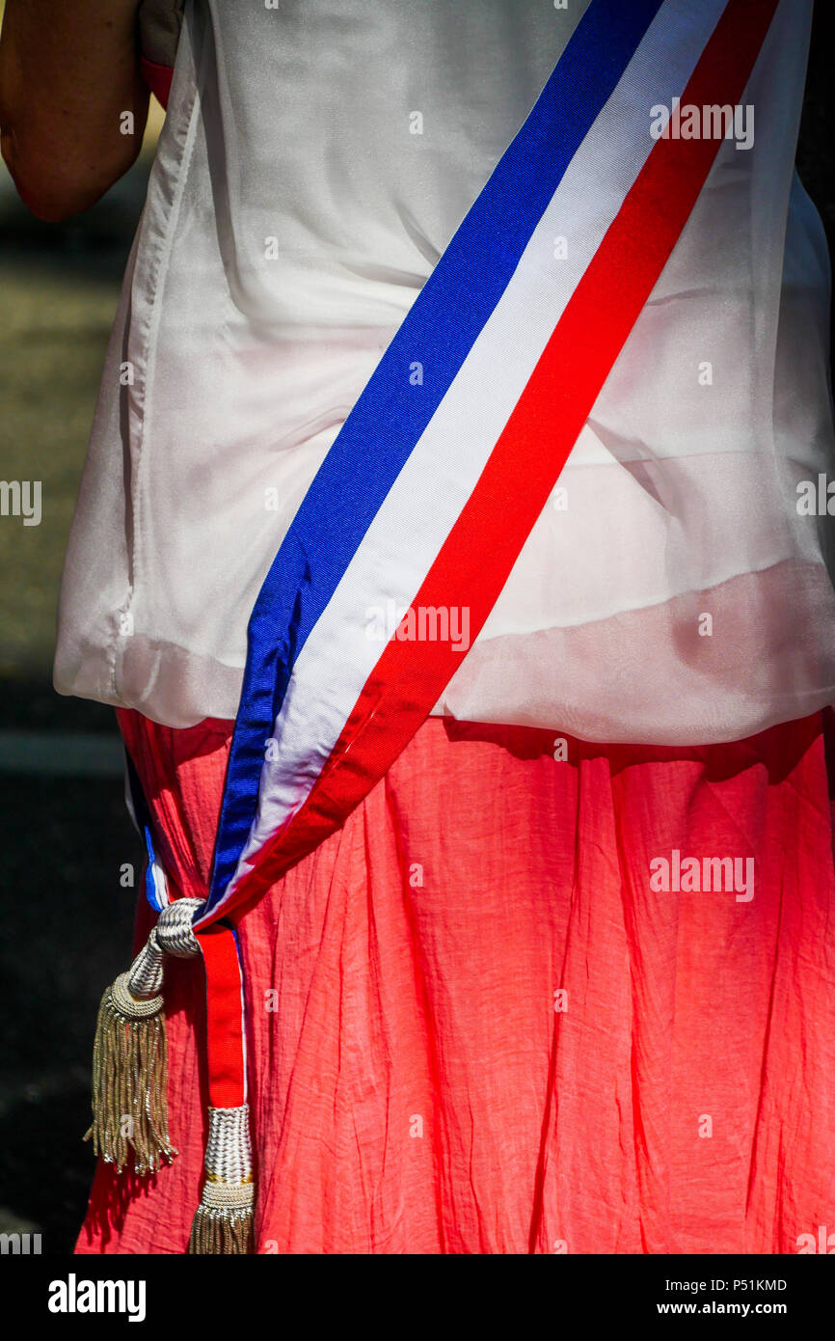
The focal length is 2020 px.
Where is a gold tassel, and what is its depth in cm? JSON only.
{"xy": [130, 1069], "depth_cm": 104.5}
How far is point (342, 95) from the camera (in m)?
0.96
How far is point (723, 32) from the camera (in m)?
0.98
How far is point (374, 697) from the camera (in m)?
0.96
